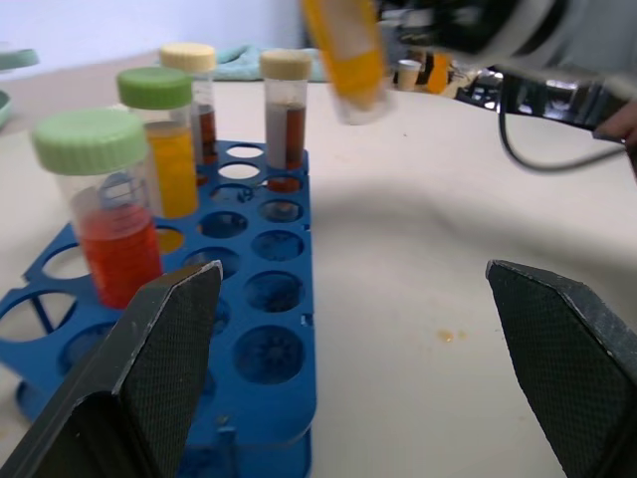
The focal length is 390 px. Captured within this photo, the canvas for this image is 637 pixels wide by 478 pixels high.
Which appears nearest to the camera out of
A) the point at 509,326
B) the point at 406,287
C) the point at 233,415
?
the point at 509,326

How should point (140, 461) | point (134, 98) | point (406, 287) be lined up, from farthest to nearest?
point (406, 287) > point (134, 98) > point (140, 461)

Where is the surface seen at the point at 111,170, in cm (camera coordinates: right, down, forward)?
(-7.1, -2.4, 13.6)

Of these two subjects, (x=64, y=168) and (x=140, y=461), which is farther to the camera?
(x=64, y=168)

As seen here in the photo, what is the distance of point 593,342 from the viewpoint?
64mm

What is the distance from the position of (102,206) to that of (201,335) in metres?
0.084

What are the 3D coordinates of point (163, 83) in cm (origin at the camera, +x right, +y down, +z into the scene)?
(-7.2, -7.5, 18.5)

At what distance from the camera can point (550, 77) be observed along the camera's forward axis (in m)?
0.219

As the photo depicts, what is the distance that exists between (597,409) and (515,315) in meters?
0.028

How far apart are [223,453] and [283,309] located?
0.069 metres

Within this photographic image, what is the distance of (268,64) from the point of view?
0.244 meters

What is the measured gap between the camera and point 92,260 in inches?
6.12

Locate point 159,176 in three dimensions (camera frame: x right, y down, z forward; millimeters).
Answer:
(-84, -35, 210)

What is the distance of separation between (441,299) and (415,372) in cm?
6.1

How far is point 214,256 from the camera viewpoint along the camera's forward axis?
20.5cm

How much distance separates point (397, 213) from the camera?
0.323 m

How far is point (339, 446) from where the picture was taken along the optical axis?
6.32 inches

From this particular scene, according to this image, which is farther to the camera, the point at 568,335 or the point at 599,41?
the point at 599,41

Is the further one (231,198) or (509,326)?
(231,198)

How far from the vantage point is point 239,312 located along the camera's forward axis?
0.166 metres

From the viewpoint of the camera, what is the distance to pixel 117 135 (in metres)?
0.134

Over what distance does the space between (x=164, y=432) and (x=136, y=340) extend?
0.017 m

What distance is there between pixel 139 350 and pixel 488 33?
0.663 feet
